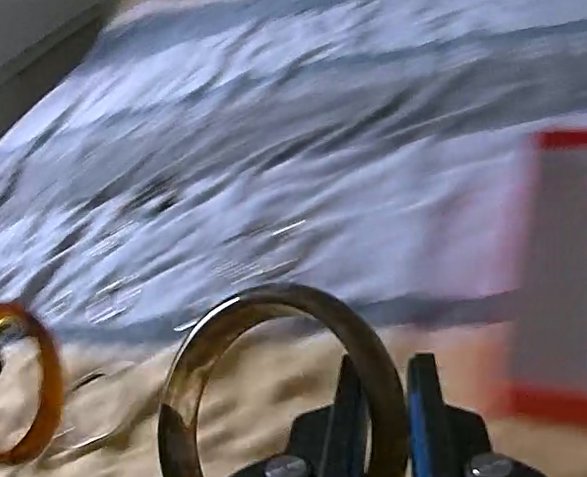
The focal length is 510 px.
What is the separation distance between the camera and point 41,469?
28.6 centimetres

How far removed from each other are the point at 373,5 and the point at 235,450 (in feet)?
2.639

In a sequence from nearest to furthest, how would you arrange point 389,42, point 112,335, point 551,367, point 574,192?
point 551,367 → point 574,192 → point 112,335 → point 389,42

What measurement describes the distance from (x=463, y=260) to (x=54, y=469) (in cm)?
30.4

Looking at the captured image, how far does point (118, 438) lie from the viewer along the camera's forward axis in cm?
29.4

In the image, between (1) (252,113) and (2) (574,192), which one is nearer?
(2) (574,192)

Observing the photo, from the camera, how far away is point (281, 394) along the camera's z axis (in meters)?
0.279

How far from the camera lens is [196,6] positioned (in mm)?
1312

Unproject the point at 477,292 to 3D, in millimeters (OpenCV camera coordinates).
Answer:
(110, 33, 292)

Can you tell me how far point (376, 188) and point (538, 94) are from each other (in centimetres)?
19.1

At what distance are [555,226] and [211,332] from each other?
256mm

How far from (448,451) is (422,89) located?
0.483m

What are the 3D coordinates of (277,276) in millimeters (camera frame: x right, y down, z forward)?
(-12, 27, 361)

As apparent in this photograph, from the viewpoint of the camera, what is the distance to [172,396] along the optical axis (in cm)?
13.8

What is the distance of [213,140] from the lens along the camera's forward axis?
1.881ft

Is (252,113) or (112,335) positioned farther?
(252,113)

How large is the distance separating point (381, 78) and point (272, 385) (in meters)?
0.408

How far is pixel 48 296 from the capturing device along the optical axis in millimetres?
455

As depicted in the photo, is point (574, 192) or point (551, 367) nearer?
point (551, 367)

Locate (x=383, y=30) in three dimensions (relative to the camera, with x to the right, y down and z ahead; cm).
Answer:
(12.6, -31.1, 70.8)

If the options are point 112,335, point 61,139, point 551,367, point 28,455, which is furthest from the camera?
point 61,139

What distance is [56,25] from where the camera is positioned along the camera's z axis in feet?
6.050

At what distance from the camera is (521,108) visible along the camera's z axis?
0.420 metres
